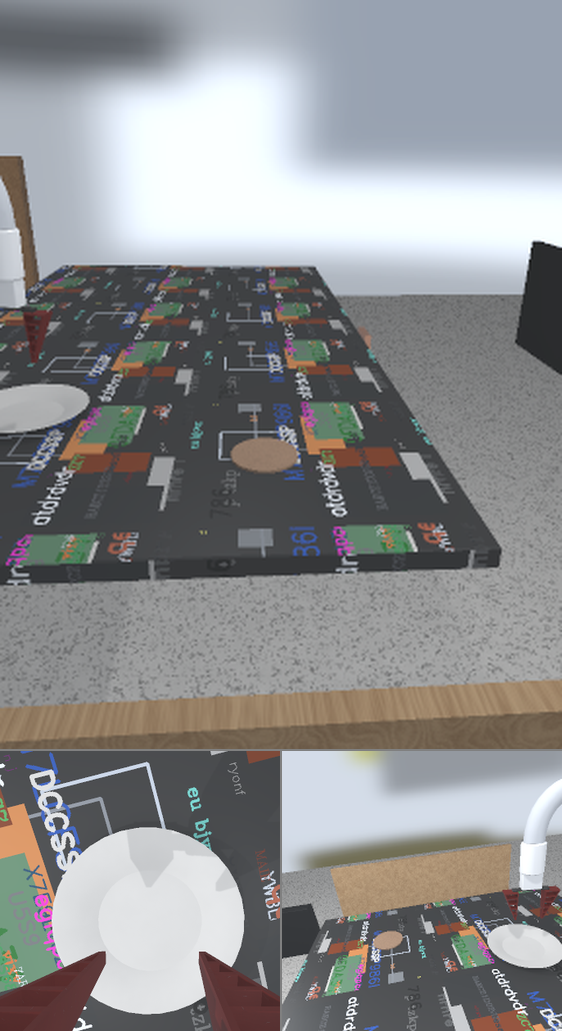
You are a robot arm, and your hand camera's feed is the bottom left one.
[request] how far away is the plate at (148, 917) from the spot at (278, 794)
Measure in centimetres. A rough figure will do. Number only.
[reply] 19
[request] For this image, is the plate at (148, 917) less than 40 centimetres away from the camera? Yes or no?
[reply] Yes.
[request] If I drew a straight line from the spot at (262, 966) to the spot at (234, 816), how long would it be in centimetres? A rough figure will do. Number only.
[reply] 17
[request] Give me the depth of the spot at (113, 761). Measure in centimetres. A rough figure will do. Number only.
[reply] 23
